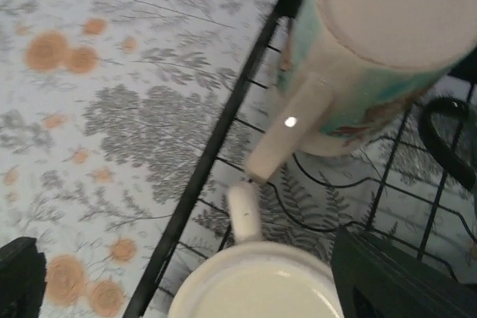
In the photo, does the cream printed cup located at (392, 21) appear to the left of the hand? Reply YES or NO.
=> NO
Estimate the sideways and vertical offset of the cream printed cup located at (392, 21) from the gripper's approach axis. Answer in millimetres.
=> right 83 and up 46
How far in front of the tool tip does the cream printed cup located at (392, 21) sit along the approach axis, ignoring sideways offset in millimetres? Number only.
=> 90
